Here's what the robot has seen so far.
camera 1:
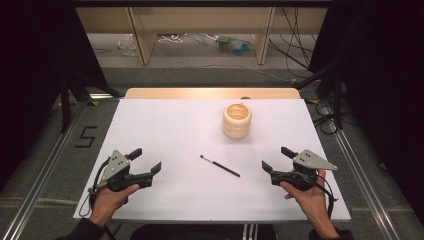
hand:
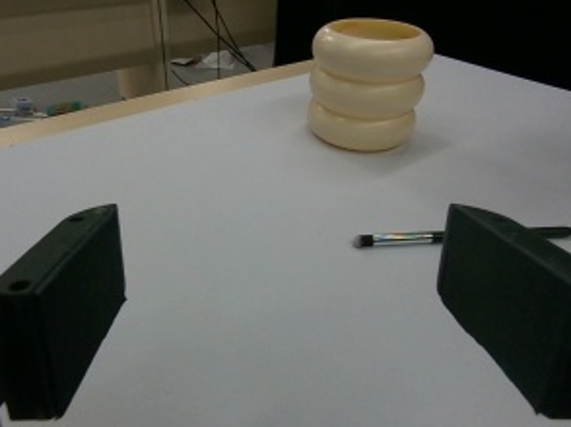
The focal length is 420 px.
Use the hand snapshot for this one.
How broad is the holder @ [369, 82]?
~98 mm
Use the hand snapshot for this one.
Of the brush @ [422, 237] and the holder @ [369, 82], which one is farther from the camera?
the holder
